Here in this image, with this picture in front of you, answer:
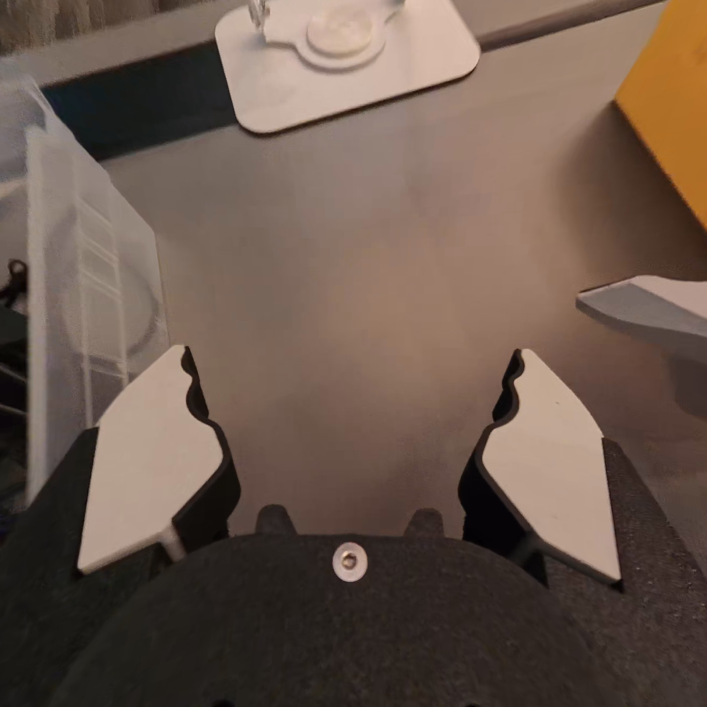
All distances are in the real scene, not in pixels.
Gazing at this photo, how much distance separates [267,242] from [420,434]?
0.603 ft

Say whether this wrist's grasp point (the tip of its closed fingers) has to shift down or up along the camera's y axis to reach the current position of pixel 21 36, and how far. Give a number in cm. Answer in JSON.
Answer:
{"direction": "up", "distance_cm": 156.5}

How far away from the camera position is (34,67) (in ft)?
0.987

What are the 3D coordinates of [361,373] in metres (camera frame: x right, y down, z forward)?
(0.005, 0.014, 0.203)

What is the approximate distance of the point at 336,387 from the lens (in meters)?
0.202

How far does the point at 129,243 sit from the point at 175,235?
51 mm

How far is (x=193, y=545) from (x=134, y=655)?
0.079 ft

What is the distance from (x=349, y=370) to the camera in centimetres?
20.4

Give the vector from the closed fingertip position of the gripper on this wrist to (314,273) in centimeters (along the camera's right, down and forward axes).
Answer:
(-2.9, -5.2, 8.1)

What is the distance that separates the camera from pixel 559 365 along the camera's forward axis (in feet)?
0.645

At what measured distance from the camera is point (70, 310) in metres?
0.129

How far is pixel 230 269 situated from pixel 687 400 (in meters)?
0.322

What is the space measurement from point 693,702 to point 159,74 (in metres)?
0.464

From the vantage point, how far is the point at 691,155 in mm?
206

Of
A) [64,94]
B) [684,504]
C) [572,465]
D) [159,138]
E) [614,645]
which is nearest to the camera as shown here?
[614,645]

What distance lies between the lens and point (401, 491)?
183 mm

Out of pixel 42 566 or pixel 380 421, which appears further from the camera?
pixel 380 421

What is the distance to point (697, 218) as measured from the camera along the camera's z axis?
0.710ft

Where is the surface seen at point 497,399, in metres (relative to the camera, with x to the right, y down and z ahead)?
(0.094, 0.030, 0.195)

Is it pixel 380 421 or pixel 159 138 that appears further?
pixel 159 138

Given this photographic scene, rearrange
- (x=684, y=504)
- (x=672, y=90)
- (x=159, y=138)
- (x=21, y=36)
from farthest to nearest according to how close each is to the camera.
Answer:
(x=21, y=36) → (x=159, y=138) → (x=672, y=90) → (x=684, y=504)

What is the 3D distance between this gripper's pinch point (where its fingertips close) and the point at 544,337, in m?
0.143

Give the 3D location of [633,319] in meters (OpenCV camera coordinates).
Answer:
(0.100, -0.012, 0.106)

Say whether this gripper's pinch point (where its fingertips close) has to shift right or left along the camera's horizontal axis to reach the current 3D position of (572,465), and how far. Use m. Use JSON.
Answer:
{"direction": "right", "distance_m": 0.053}

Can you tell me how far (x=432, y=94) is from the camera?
0.861 ft

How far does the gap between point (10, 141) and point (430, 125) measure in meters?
0.283
